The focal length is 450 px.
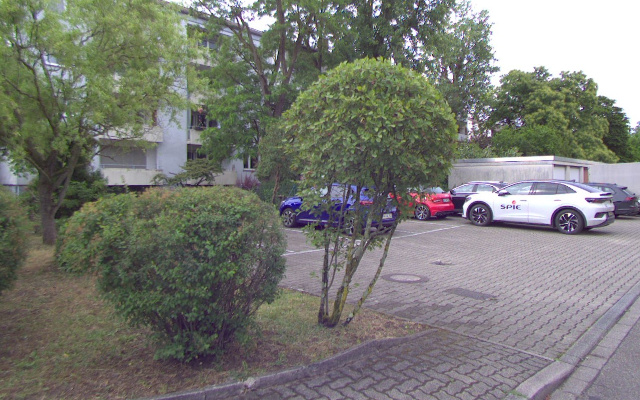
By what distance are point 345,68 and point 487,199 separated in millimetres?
12369

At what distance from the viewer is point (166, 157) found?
100 ft

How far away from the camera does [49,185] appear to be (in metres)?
9.07

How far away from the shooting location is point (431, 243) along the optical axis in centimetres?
1137

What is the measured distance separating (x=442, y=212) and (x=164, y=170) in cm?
2058

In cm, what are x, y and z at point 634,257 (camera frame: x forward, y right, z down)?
(904, 630, 111)

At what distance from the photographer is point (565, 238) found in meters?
12.1

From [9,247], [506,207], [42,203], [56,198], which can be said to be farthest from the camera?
[506,207]

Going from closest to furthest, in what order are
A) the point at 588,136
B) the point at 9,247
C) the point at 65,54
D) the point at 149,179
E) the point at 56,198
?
the point at 9,247
the point at 65,54
the point at 56,198
the point at 149,179
the point at 588,136

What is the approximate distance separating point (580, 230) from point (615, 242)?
187 centimetres

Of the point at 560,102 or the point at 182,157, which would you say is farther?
the point at 560,102

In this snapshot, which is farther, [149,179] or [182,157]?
[182,157]

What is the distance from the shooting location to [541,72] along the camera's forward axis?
4834 cm

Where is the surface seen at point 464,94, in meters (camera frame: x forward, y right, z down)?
(45.04, 14.60, -10.28)

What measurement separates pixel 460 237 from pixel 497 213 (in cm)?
330

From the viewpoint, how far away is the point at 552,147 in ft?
124

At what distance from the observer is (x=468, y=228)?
14247mm

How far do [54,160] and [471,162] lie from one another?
2159 cm

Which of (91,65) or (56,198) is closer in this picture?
(91,65)

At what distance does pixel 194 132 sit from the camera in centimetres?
3128

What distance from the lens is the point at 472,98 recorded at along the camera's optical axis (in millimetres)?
45684

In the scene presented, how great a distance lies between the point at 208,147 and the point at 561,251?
17.1m

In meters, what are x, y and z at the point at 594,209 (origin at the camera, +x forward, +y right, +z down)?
(12.97, 7.93, 0.28)
